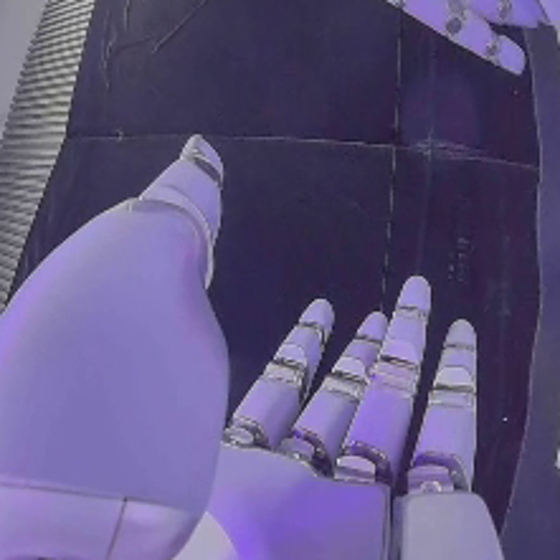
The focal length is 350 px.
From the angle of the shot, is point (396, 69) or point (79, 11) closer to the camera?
point (396, 69)

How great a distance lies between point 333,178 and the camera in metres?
0.694

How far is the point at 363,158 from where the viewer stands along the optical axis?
0.684 meters

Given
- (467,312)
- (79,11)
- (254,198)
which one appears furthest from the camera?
(79,11)

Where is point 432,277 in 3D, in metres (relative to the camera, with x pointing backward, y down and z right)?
(-0.615, -0.001, 0.282)

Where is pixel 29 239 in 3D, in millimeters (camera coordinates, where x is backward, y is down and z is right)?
(-900, -95, -795)

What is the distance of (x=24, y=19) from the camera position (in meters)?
1.155

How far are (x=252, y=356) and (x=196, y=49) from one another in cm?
66.0

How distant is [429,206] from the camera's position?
63.7 centimetres

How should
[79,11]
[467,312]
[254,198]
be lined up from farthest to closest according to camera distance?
1. [79,11]
2. [254,198]
3. [467,312]

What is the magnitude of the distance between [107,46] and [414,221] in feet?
3.299

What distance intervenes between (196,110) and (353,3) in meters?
0.451

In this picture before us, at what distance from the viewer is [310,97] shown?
2.403 feet

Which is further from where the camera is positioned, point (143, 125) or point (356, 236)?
point (143, 125)

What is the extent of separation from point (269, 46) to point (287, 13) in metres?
0.093

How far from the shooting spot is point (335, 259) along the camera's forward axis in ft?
2.194

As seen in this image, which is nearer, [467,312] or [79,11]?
[467,312]

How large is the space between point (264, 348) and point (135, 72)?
741mm

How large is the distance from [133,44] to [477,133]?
0.959 metres

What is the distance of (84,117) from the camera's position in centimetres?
91.1

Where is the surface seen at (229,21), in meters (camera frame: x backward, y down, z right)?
(-0.814, -0.556, -0.118)

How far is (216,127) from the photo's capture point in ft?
2.570

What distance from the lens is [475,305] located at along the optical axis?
0.591m
